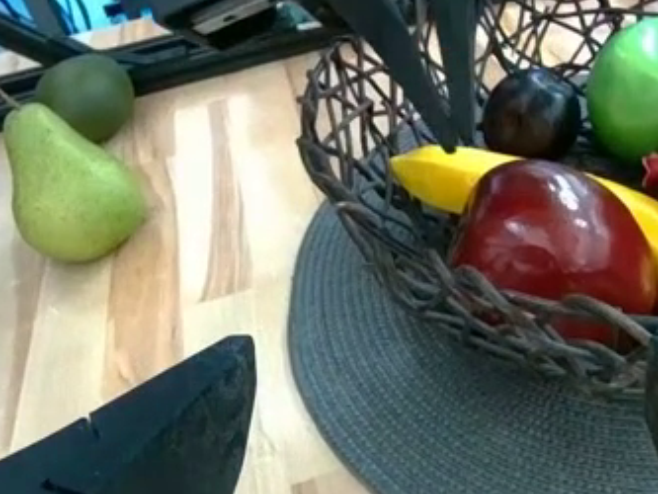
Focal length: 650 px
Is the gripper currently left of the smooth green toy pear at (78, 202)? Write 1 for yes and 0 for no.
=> 0
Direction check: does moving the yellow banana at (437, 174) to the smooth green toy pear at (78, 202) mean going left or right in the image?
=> Left
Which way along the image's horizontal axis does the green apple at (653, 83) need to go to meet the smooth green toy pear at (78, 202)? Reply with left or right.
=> Left
